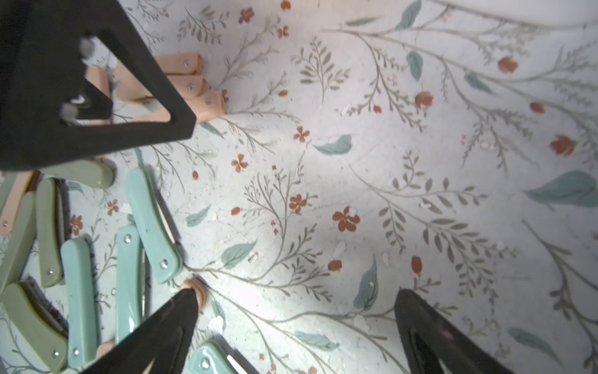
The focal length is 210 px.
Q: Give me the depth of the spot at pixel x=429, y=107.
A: Roughly 0.145m.
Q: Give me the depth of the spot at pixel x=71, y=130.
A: Roughly 0.069m.
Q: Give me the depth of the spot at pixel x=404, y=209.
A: Roughly 0.137m.
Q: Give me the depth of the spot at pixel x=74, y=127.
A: Roughly 0.069m.
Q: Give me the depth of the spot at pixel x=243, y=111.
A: Roughly 0.182m.
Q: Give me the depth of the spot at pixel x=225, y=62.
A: Roughly 0.197m.
